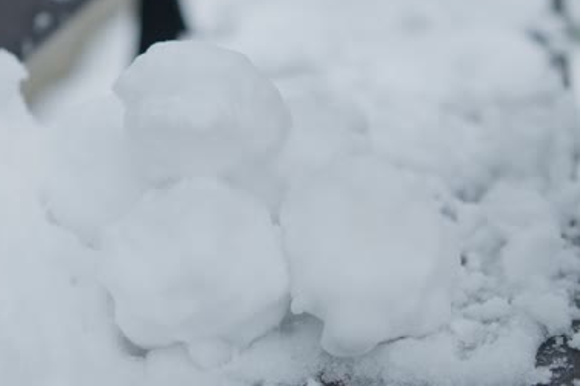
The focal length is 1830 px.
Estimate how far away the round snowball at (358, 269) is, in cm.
71.9
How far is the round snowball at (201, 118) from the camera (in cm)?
73.6
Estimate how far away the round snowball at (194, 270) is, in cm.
71.3
